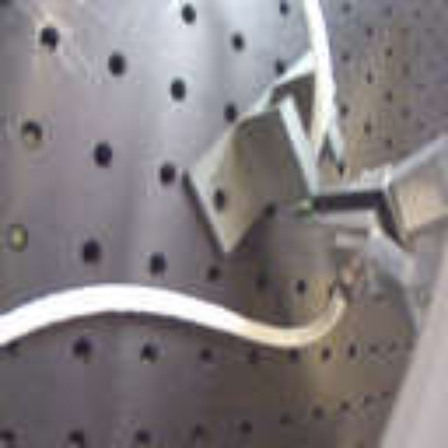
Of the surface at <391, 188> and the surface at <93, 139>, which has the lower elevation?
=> The surface at <93, 139>.
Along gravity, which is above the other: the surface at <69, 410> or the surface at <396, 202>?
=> The surface at <396, 202>.
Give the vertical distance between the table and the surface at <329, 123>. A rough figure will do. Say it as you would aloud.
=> Three centimetres.
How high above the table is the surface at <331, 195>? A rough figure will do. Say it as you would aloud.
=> Three centimetres.
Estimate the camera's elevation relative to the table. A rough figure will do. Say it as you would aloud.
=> Eleven centimetres.
